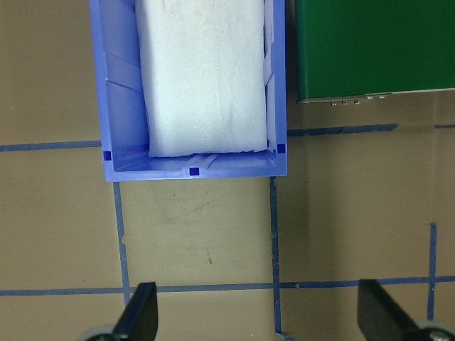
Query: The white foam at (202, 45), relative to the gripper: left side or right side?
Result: Left.
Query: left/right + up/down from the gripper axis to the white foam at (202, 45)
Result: Left: 5.0cm, up: 19.3cm.
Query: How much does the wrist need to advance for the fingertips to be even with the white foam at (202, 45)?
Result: Around 30.4cm.
